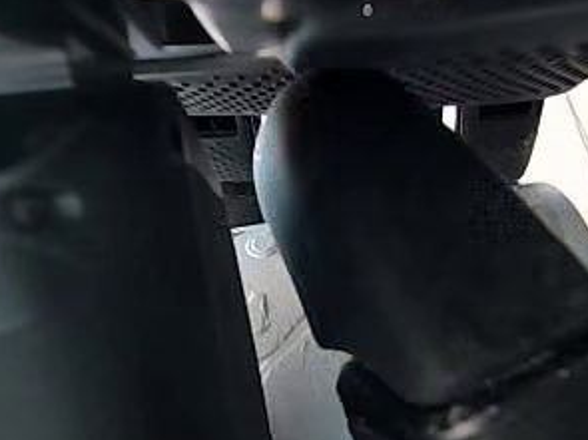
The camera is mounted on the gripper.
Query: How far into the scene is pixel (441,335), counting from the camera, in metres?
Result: The depth at pixel (441,335) is 0.05 m.
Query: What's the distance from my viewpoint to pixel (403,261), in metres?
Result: From the viewpoint of this photo, pixel (403,261) is 0.06 m away.
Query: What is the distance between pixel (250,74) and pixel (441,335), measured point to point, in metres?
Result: Taking depth into account, pixel (250,74) and pixel (441,335) are 0.05 m apart.
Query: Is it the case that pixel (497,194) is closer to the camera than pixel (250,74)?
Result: Yes.
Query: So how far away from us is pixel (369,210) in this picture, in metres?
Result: In camera coordinates, pixel (369,210) has a depth of 0.06 m.
